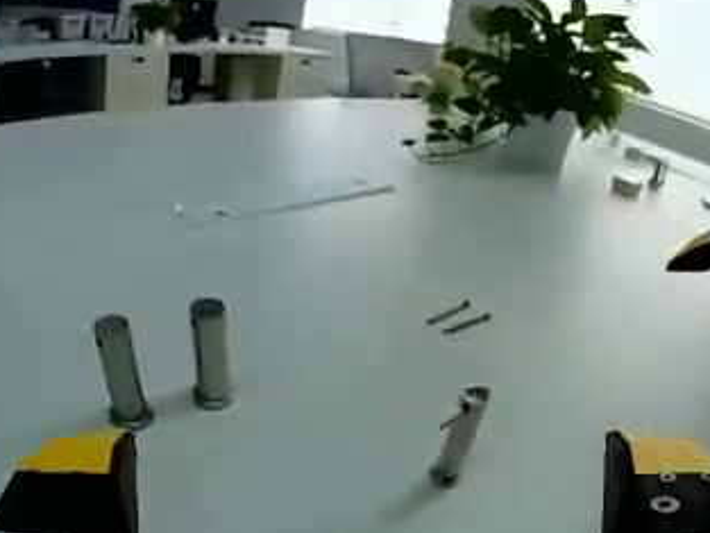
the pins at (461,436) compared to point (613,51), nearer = pins at (461,436)
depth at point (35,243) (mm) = 386
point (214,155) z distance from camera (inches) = 27
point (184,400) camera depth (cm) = 27
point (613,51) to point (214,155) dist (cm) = 77
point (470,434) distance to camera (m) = 0.22
